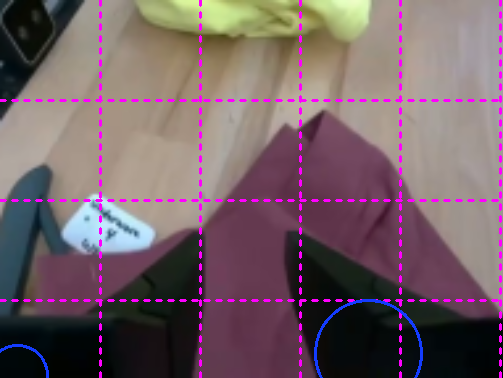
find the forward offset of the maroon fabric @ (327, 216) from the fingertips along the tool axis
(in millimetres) 103 mm
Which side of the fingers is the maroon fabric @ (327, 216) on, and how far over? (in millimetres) right by 63 mm
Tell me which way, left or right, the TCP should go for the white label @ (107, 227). left
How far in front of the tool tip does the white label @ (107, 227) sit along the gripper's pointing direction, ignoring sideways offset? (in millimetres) 100 mm
